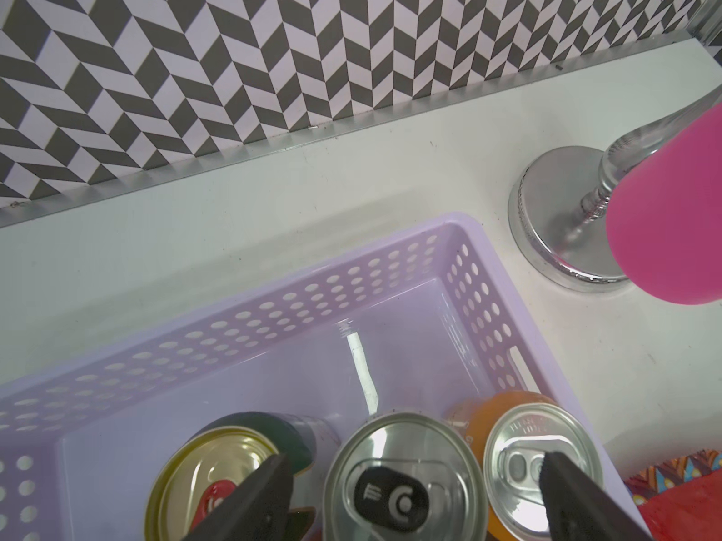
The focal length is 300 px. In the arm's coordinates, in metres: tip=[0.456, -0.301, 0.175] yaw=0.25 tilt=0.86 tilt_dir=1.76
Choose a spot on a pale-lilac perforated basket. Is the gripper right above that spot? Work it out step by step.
Pale-lilac perforated basket: at (400, 326)
Spot straight below the gripper: (397, 455)
Offset right in the image ≈ 0.013 m
Offset up in the image ≈ 0.080 m
Image right, in the arm's axes = (cos(yaw), sin(yaw)) = (cos(0.25), sin(0.25)) = (0.969, 0.247)
Image up, in the arm's axes = (-sin(yaw), cos(yaw)) = (-0.247, 0.969)
Move = offset right × image right + offset up × image up = 0.013 × (0.969, 0.247) + 0.080 × (-0.247, 0.969) = (-0.007, 0.081) m
Target = tip + move = (0.456, -0.301) + (-0.007, 0.081) = (0.449, -0.220) m
Length of the move = √((-0.007)² + 0.081²) = 0.081 m
Lined up (within 0.02 m)? 0.081 ≥ 0.02, so no
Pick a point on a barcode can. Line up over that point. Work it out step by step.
Barcode can: at (228, 449)
Spot straight below the gripper: (397, 455)
Offset right in the image ≈ -0.068 m
Offset up in the image ≈ 0.000 m
Image right, in the arm's axes = (cos(yaw), sin(yaw)) = (cos(0.25), sin(0.25)) = (0.969, 0.247)
Image up, in the arm's axes = (-sin(yaw), cos(yaw)) = (-0.247, 0.969)
Move = offset right × image right + offset up × image up = -0.068 × (0.969, 0.247) + 0.000 × (-0.247, 0.969) = (-0.066, -0.017) m
Target = tip + move = (0.456, -0.301) + (-0.066, -0.017) = (0.390, -0.318) m
Length of the move = √((-0.066)² + (-0.017)²) = 0.068 m
Already lined up (within 0.02 m)? 0.068 ≥ 0.02, so no
